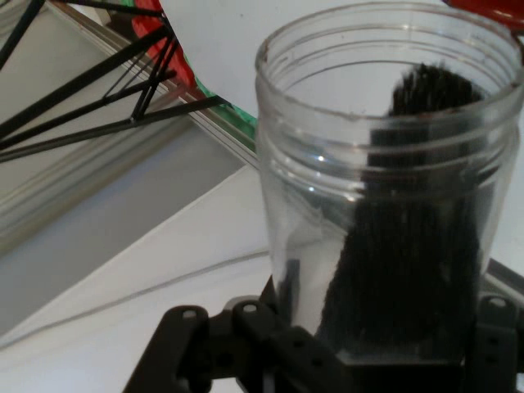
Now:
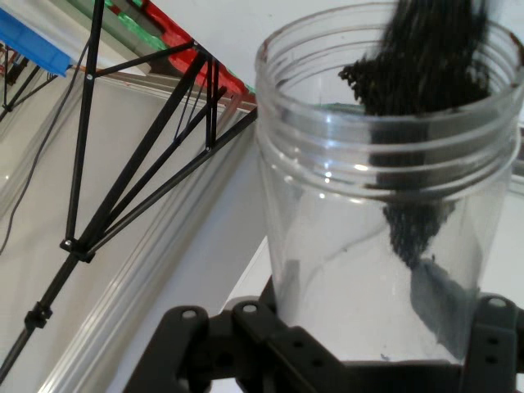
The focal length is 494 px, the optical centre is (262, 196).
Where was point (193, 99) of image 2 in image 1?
[138, 68]
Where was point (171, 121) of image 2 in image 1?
[105, 79]
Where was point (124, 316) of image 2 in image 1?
out of view
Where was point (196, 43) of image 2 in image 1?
[163, 15]
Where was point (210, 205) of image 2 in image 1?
[110, 176]
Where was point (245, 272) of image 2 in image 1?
[117, 254]
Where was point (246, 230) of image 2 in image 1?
[136, 215]
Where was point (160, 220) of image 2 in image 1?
[52, 170]
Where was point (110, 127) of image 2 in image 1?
[42, 58]
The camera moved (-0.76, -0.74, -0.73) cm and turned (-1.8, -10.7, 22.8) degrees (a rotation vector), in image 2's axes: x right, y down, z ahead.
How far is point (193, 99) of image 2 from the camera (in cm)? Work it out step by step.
Match in image 1: (138, 68)
Lens distortion: small
Corrected for the turn = (138, 68) rotated by (1.8, 10.7, -22.8) degrees = (189, 95)
Shift in x = 189 − 193 = -4 px, too small to triangulate
Depth ≈ 129.8 cm
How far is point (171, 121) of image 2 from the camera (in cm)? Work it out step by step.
Match in image 1: (105, 79)
Lens distortion: small
Corrected for the turn = (105, 79) rotated by (1.8, 10.7, -22.8) degrees = (165, 118)
Shift in x = 165 − 171 = -6 px, too small to triangulate
Depth ≈ 141.2 cm
